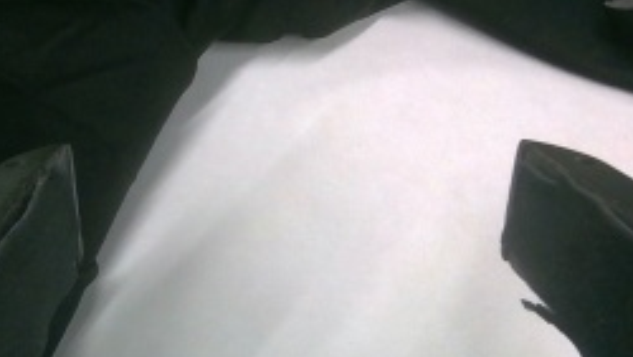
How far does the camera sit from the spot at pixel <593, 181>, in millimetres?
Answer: Estimated at 86 mm.
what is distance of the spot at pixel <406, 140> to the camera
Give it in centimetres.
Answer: Maybe 18.1 cm.
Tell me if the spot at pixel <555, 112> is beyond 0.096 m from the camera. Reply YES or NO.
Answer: YES
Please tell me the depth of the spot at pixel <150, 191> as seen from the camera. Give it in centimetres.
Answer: Close to 14.2 cm.
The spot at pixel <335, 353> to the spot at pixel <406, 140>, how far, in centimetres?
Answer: Roughly 7.3 cm in a straight line.
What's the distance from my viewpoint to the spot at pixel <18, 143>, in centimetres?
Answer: Its depth is about 12.3 cm.
